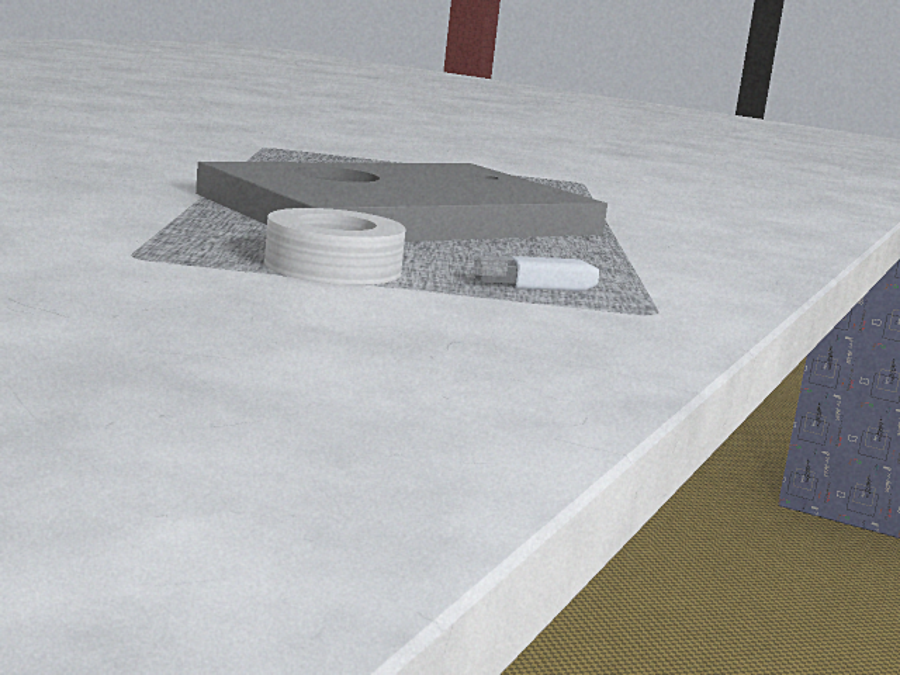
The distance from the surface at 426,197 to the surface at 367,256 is 12.3 cm.
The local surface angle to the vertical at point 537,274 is 3 degrees.
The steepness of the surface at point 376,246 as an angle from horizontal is 90 degrees.
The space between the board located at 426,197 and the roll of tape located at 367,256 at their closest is 1.3 cm.
